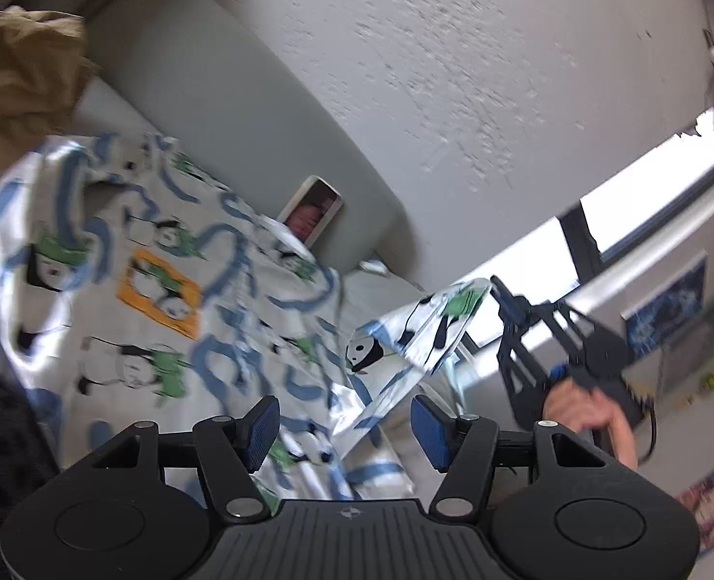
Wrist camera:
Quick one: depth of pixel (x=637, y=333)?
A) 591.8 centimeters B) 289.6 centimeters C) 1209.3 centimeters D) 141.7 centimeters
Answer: D
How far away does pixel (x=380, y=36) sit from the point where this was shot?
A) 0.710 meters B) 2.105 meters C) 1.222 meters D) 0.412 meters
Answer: A
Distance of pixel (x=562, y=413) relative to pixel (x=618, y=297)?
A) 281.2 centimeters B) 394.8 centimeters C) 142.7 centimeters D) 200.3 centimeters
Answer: C
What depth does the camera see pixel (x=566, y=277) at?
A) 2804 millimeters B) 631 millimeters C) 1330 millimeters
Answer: C
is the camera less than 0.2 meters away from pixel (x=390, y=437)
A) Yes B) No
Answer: B
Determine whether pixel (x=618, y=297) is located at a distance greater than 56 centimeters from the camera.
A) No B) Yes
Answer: B
